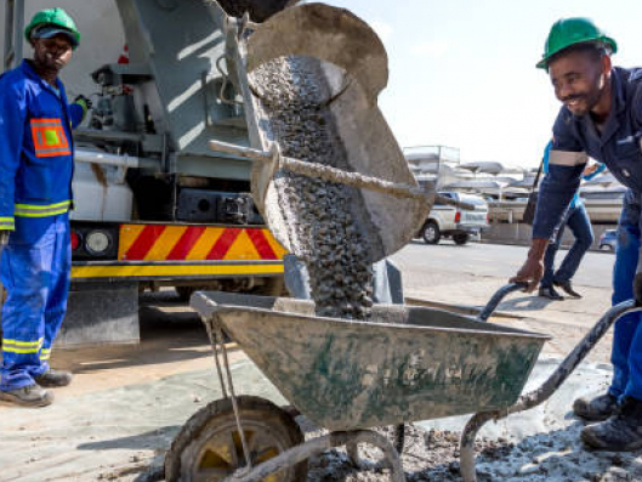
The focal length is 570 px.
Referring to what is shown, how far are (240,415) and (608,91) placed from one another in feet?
7.00

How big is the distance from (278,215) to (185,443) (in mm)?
1322

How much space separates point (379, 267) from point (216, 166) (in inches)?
56.2

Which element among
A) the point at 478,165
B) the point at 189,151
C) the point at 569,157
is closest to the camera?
the point at 569,157

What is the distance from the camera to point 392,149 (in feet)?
10.1

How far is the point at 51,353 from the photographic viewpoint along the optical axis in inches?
163

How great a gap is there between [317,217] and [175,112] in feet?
5.18

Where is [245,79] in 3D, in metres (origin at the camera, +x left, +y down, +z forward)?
(0.42, -0.91, 3.24)

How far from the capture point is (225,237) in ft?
13.7

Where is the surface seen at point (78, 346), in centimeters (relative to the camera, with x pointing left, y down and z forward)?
(156, 68, 373)

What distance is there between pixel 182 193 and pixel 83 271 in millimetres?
869

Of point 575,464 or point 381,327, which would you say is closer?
point 381,327

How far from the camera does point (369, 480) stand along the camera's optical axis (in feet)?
7.47

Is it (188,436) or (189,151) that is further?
(189,151)

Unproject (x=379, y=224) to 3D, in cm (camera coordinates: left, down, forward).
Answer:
(-32, -9, 307)

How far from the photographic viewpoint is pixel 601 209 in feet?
82.3

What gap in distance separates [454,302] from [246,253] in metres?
2.82

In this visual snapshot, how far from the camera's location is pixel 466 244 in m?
18.6

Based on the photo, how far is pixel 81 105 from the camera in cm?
361

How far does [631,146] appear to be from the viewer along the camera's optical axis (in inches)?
101

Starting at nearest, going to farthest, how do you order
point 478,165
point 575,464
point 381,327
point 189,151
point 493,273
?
1. point 381,327
2. point 575,464
3. point 189,151
4. point 493,273
5. point 478,165

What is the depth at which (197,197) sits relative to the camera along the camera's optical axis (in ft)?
13.7

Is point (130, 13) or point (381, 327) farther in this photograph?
point (130, 13)
